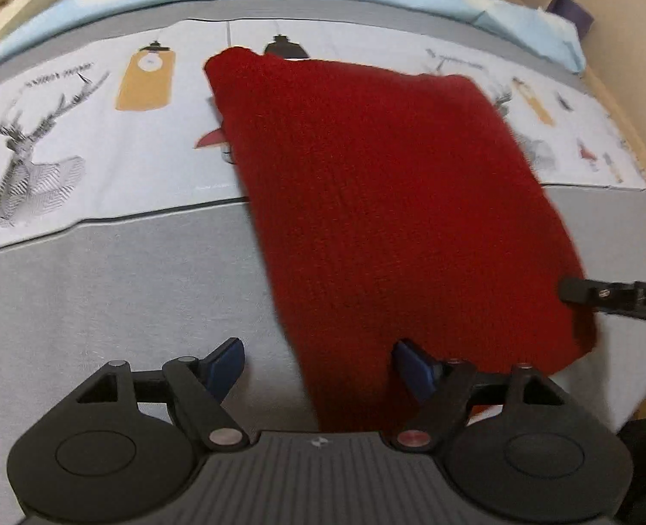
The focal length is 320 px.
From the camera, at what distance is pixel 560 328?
0.18m

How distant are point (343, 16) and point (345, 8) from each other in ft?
0.14

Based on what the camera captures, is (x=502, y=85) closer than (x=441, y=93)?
No

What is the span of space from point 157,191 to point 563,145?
23.04 inches

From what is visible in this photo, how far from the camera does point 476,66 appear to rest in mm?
422

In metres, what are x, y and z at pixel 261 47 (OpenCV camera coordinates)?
(-0.074, -0.261, 0.321)

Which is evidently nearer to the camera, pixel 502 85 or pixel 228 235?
pixel 228 235

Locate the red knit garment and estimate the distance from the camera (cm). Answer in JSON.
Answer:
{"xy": [374, 194], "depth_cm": 18.0}

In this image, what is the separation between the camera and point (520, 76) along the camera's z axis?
463mm

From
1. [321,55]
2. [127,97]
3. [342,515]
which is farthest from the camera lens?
[321,55]

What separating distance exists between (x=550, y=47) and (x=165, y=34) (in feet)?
3.11

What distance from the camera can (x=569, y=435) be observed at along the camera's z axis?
0.160 ft

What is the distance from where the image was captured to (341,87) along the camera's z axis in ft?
0.67

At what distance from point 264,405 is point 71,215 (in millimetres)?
214

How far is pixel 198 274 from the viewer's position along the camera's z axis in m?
0.21

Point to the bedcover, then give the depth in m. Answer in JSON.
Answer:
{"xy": [117, 280], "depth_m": 0.195}

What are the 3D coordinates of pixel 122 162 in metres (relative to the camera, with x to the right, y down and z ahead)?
(-0.173, -0.087, 0.227)

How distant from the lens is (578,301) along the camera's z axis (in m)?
0.17

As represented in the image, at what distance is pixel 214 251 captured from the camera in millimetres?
219
